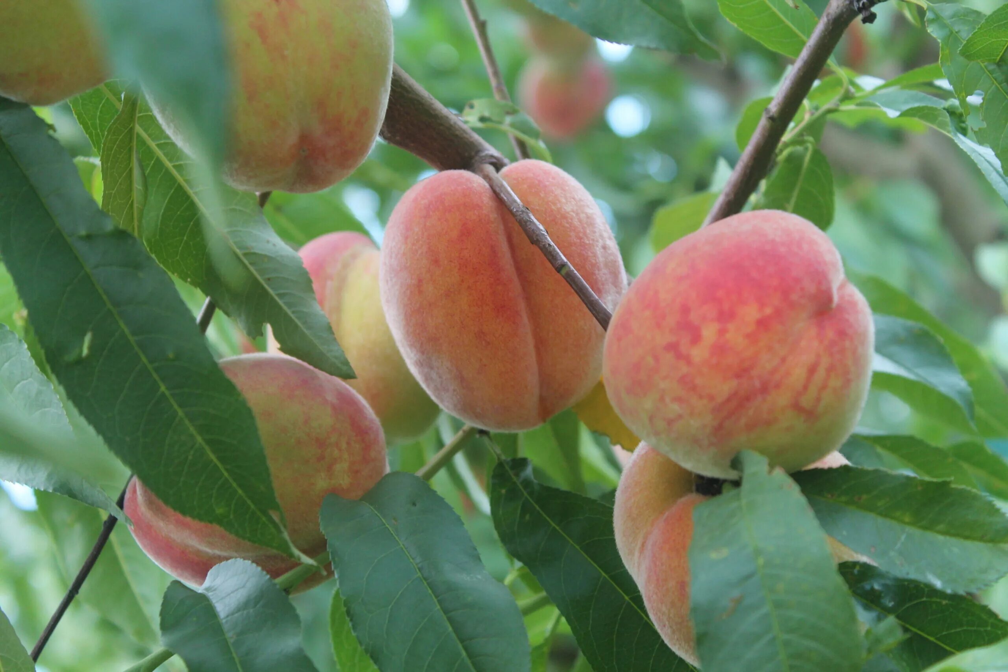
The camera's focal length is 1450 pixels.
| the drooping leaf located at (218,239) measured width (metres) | 0.029 |
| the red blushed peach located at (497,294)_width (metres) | 0.067 |
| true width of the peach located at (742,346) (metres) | 0.061 |
